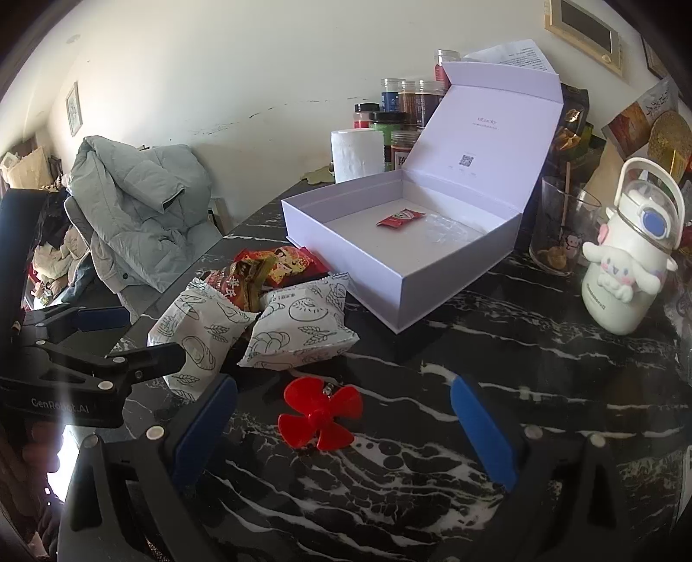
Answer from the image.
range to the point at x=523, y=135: 26 cm
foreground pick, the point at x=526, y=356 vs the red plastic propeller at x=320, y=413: the red plastic propeller at x=320, y=413
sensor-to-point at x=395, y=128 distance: 44 cm
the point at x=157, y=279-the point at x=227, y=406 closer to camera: the point at x=227, y=406
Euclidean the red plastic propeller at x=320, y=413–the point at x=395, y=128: 51 cm
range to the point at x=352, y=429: 16 cm
